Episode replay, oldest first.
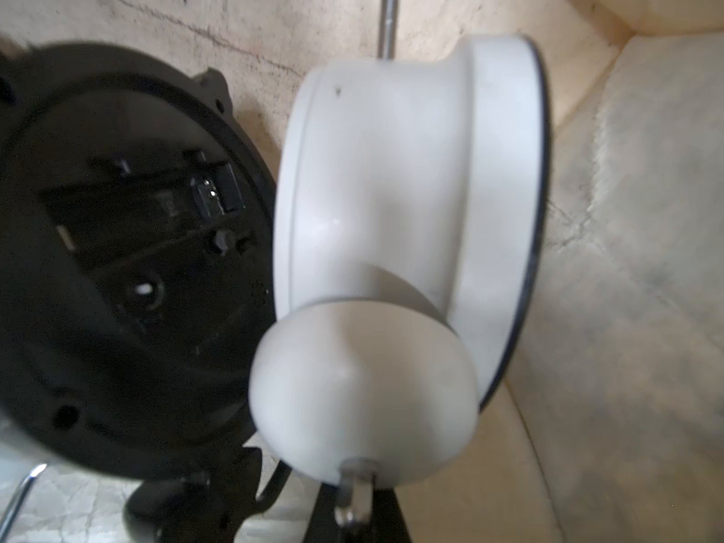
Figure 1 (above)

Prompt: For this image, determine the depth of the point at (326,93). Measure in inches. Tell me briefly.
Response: Depth: 3 in.

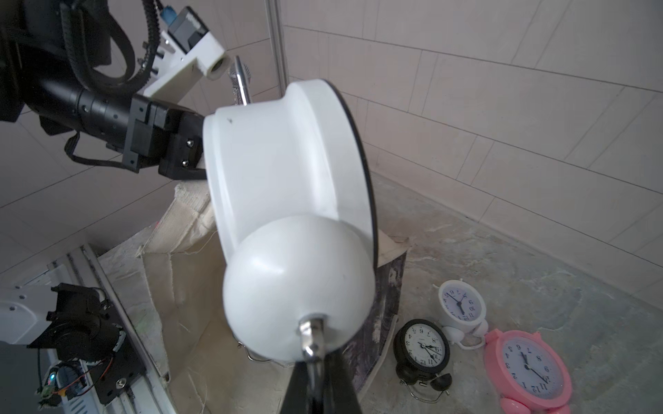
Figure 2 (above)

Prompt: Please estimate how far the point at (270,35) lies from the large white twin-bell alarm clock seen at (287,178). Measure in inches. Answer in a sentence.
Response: The distance is about 34 in.

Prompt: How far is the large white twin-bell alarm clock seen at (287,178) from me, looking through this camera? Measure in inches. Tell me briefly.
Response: Close to 3 in.

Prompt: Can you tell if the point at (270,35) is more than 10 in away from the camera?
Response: Yes.

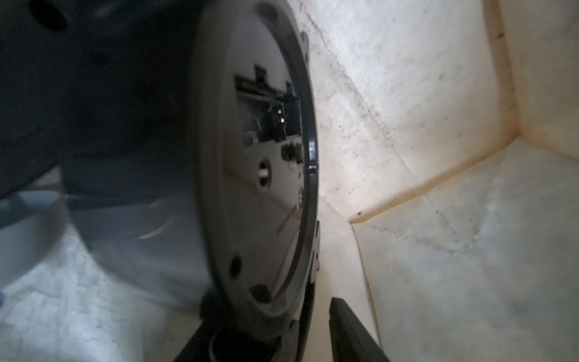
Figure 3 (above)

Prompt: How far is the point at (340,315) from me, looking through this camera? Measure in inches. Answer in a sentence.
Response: The depth is 3 in.

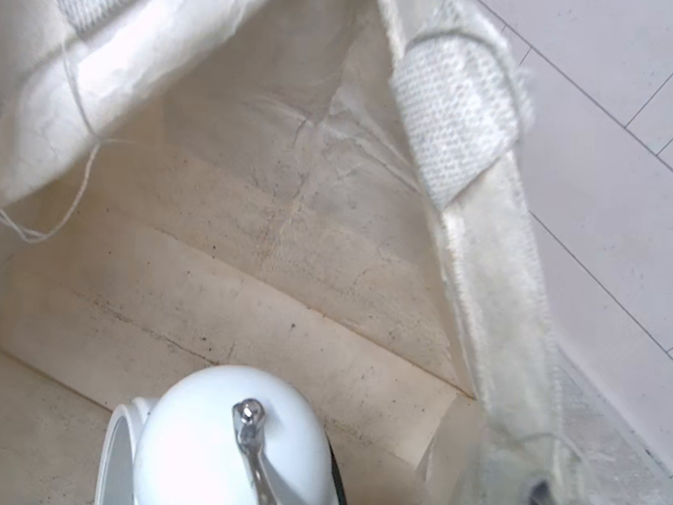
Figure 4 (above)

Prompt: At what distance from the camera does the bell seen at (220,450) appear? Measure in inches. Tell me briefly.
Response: Approximately 5 in.

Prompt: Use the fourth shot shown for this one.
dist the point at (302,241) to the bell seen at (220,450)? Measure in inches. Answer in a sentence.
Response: My estimate is 7 in.

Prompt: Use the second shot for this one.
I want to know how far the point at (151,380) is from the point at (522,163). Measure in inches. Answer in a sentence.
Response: The distance is about 33 in.

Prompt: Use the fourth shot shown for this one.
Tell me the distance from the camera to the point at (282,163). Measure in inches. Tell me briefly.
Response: Roughly 10 in.

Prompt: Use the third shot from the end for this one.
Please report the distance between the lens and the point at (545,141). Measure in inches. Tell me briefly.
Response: Maybe 18 in.

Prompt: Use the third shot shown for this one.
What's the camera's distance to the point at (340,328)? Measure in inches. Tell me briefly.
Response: Approximately 3 in.

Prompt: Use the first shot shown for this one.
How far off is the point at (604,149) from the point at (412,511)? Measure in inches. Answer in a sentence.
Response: The distance is about 6 in.

